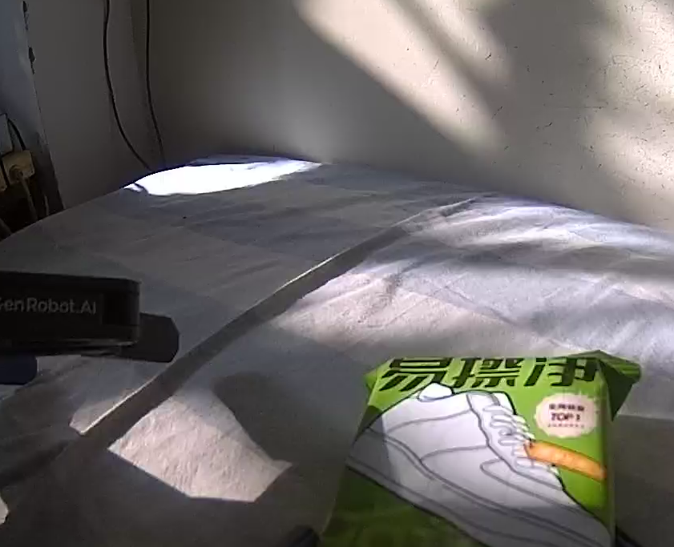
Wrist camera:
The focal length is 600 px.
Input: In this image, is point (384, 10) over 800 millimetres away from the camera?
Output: nope
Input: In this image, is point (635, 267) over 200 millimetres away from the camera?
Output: yep
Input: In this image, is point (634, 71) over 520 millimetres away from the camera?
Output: nope
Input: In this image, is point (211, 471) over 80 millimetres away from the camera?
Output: yep
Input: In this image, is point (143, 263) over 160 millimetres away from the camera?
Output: yep
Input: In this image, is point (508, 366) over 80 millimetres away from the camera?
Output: yep
